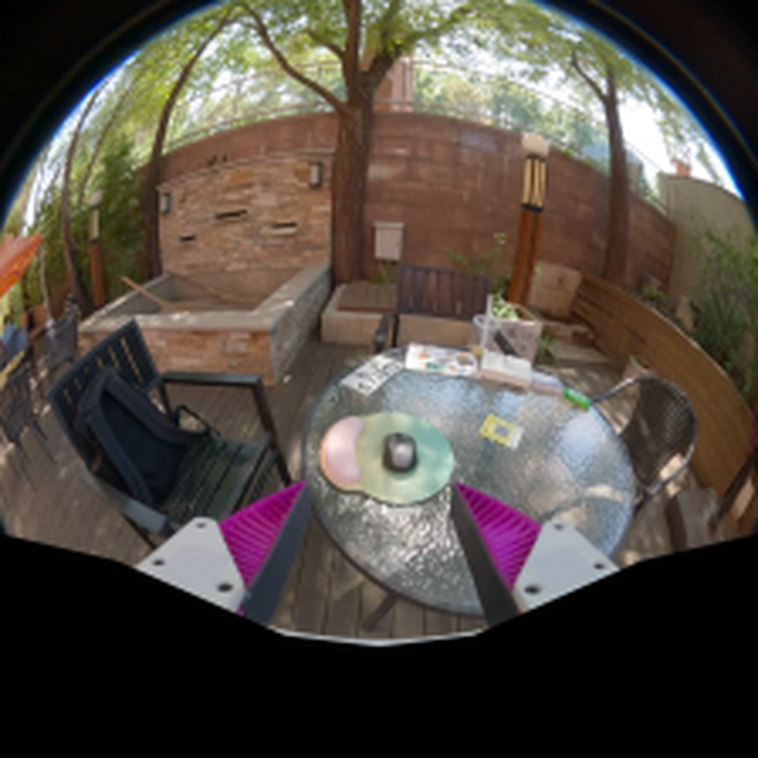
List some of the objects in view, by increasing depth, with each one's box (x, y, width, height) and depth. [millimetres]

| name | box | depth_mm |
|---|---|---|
| green round placemat | [359, 413, 94, 91] | 510 |
| yellow card | [481, 413, 40, 37] | 617 |
| black metal armchair | [47, 321, 244, 227] | 818 |
| black metal armchair | [372, 264, 115, 88] | 1469 |
| wooden lamp post | [508, 132, 40, 173] | 1578 |
| wooden bench | [338, 281, 58, 30] | 2856 |

